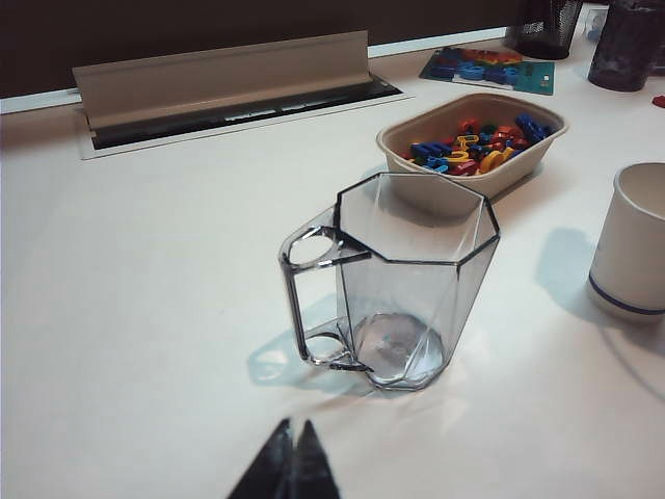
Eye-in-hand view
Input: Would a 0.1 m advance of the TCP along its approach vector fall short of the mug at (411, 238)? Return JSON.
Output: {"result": true}
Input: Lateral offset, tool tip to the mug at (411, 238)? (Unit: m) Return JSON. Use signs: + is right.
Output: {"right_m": 0.048}
